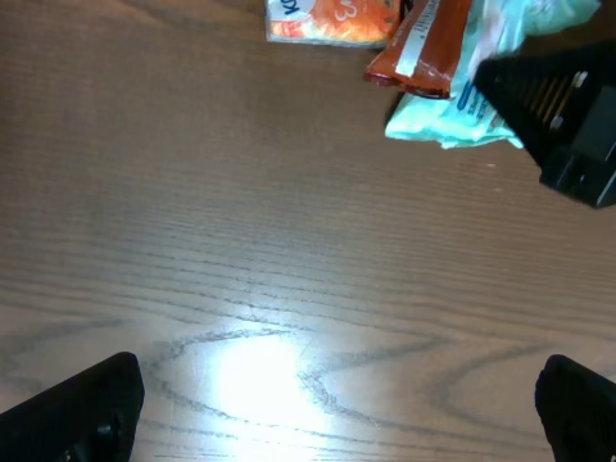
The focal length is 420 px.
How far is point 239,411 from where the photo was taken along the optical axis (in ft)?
0.972

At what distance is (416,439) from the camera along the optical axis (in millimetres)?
311

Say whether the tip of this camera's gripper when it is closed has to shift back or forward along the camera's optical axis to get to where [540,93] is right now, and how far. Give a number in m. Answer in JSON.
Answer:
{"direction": "forward", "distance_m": 0.106}

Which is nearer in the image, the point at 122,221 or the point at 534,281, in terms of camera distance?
the point at 122,221

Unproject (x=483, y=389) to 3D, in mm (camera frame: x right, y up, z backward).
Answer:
(134, -121, -307)

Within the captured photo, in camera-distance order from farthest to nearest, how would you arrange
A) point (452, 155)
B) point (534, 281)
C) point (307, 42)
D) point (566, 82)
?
point (534, 281) > point (452, 155) > point (307, 42) > point (566, 82)

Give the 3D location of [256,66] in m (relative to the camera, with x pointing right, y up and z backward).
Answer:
(-0.031, 0.099, -0.252)

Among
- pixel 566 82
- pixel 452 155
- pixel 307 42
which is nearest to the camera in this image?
pixel 566 82

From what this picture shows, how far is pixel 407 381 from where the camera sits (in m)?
0.301

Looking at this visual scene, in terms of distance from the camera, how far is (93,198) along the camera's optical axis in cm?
26.1

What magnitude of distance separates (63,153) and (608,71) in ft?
0.943

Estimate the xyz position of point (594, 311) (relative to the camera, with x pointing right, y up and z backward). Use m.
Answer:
(0.219, -0.061, -0.302)

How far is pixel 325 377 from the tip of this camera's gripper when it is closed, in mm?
213

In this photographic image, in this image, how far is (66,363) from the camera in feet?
0.920

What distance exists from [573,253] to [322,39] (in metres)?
0.231

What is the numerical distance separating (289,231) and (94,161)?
4.88 inches

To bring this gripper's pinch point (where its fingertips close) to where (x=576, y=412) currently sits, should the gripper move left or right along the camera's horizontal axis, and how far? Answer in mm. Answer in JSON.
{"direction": "right", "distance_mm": 47}

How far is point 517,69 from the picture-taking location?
0.681 feet

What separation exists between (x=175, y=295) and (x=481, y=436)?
25.5 centimetres

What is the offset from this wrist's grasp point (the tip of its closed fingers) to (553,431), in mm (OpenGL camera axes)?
(47, -10, 9)

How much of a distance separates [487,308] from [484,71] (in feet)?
0.541

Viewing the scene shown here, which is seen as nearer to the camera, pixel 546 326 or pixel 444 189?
pixel 444 189

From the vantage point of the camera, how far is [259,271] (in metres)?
0.277

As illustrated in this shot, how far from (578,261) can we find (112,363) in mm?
313

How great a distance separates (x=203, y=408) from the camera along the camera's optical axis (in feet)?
0.964

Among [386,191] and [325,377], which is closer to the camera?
[386,191]

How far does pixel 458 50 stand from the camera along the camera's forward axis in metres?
0.212
